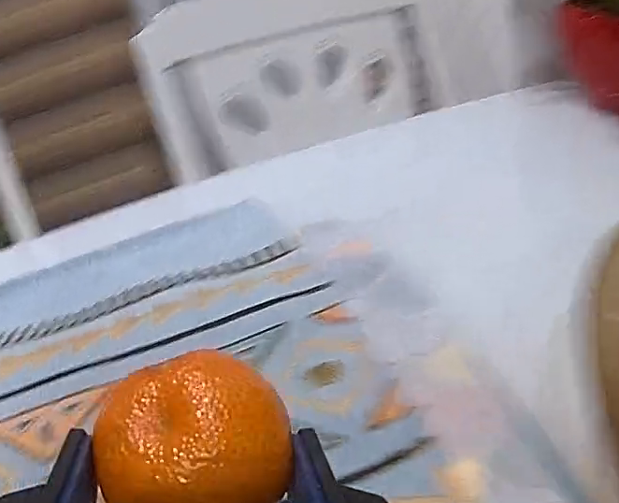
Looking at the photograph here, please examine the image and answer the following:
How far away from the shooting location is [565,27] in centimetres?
56.1

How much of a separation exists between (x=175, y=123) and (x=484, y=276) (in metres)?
0.415

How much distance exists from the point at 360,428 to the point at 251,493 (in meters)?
0.165

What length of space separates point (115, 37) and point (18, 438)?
159.0 cm

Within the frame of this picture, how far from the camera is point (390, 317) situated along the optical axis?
1.059 feet

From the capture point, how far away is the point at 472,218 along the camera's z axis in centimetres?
43.2

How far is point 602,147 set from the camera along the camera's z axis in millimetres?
513

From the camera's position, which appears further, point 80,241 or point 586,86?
point 586,86

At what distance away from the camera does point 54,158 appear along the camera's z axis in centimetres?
169.2

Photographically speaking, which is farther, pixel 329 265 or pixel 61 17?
pixel 61 17

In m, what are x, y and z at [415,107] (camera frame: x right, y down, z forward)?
(0.141, -0.184, 0.723)

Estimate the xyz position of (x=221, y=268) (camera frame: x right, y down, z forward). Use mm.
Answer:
(-62, 12, 402)

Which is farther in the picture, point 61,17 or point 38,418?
point 61,17

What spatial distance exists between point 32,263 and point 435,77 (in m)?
0.538

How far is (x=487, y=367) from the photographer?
297 mm

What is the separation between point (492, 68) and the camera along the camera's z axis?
718mm

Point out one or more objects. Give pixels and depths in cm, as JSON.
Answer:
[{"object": "mandarin", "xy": [194, 448], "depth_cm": 10.0}]

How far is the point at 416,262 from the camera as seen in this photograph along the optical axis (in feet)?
1.291
